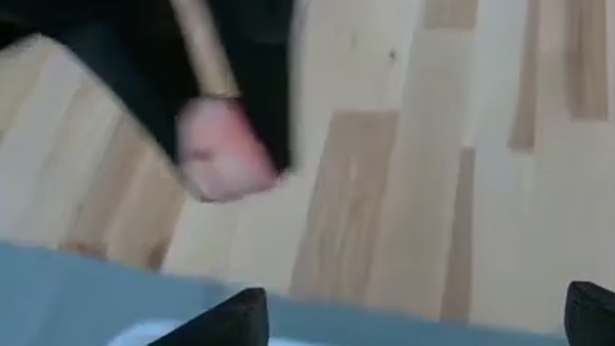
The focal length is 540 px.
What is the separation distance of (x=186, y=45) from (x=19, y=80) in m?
0.38

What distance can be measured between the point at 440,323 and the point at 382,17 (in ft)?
0.78

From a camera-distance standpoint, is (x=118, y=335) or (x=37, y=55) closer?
(x=118, y=335)

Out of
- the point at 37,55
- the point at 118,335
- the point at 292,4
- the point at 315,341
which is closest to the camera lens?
the point at 292,4

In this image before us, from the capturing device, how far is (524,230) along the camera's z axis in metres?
0.30

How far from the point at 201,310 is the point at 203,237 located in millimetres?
50

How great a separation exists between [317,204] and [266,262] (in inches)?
1.92

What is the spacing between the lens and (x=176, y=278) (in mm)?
342

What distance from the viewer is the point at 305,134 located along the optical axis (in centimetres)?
37.5

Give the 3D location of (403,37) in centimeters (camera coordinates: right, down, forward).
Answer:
(7.2, -9.9, 39.7)

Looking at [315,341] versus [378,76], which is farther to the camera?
[378,76]

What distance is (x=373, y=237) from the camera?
0.32 metres

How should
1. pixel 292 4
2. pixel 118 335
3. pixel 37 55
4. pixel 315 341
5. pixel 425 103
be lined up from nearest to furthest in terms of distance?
pixel 292 4
pixel 315 341
pixel 118 335
pixel 425 103
pixel 37 55

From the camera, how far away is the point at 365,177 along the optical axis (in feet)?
1.13

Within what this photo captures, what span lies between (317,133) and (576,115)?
6.67 inches

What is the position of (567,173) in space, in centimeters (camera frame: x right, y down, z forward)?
(15.7, 0.0, 31.0)

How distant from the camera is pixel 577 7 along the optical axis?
36.9 centimetres

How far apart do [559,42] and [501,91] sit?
5.7 cm

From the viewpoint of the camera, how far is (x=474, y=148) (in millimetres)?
335

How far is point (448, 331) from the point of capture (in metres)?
0.28

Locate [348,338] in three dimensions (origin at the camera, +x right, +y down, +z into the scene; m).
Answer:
(0.023, 0.092, 0.292)

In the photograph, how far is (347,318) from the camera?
299 mm

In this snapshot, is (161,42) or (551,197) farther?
(551,197)
